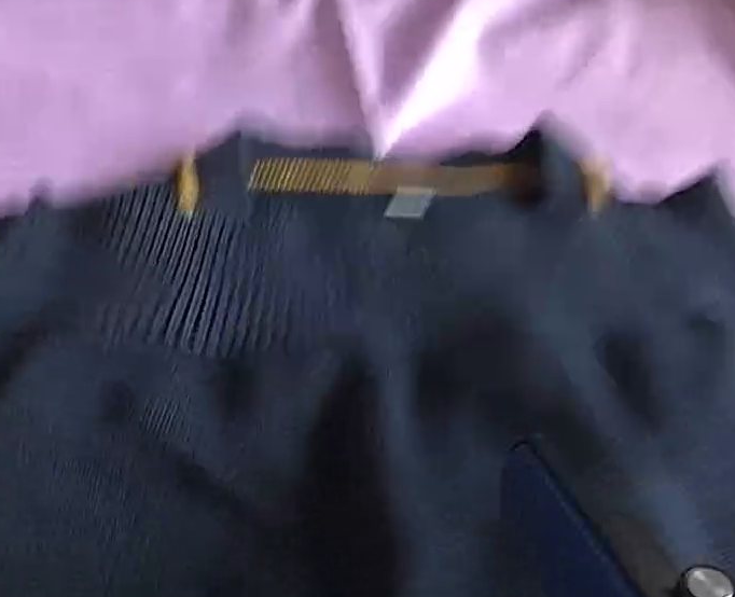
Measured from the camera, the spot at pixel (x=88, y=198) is nineteen centimetres away.
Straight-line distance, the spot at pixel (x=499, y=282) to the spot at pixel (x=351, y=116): eleven centimetres.
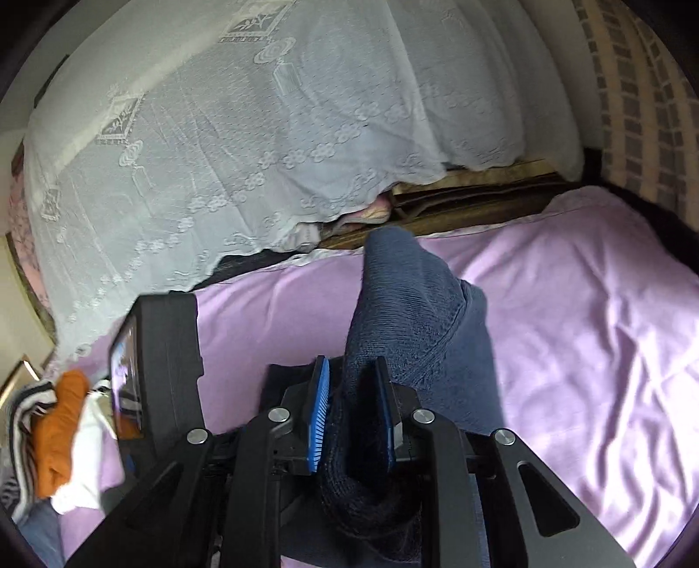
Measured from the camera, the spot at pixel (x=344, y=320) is thirty-six centimetres away.
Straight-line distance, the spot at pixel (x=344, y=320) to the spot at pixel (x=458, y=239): twenty-two centimetres.
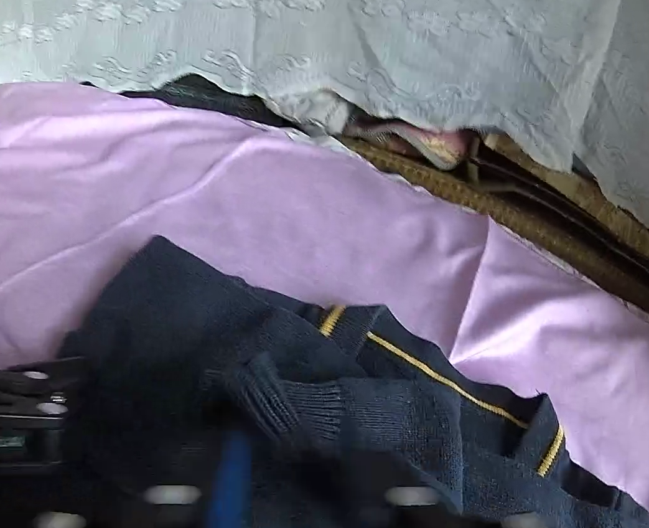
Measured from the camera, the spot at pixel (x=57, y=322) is seventeen centimetres away.
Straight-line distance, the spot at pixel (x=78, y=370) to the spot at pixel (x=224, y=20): fifty-four centimetres.
